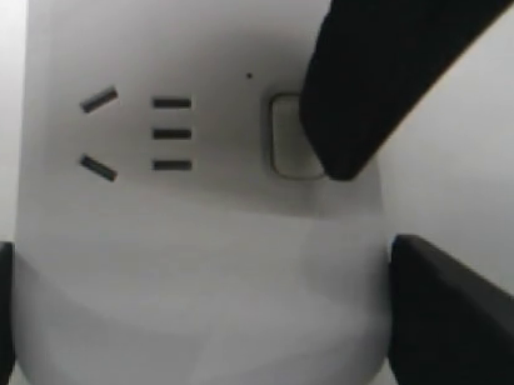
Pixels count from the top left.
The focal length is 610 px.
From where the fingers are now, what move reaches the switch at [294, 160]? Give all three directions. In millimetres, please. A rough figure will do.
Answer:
Right 16 mm, up 31 mm, back 0 mm
